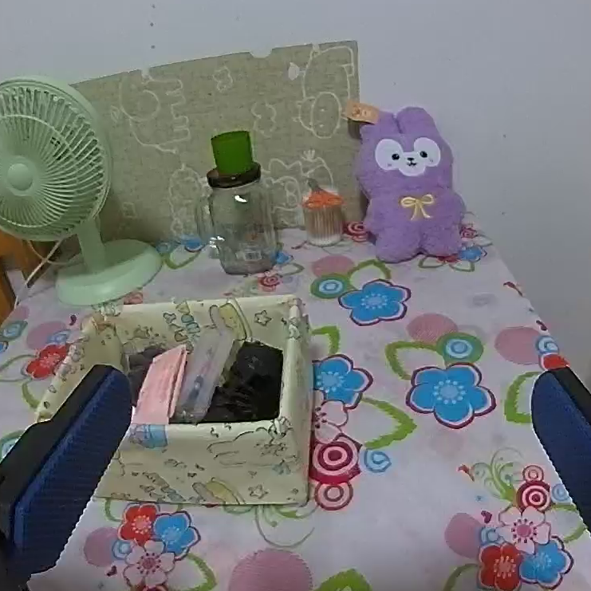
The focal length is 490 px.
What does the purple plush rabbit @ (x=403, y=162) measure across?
120 millimeters
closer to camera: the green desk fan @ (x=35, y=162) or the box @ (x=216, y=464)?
The box
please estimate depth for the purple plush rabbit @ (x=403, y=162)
653 millimeters
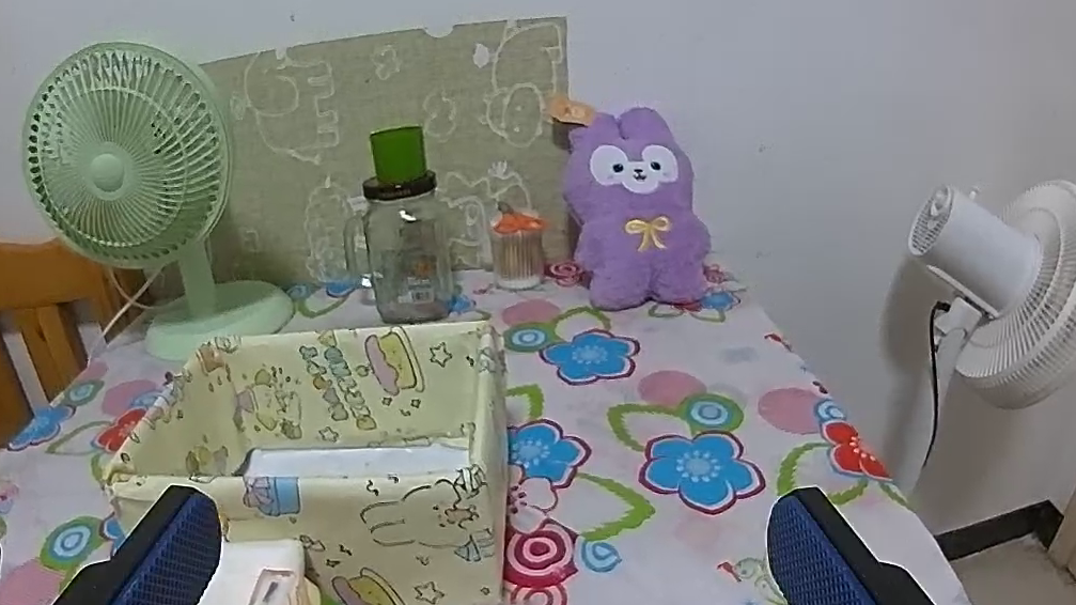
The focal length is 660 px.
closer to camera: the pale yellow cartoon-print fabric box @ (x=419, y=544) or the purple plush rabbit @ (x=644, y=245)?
The pale yellow cartoon-print fabric box
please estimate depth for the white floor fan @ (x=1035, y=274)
563 millimeters
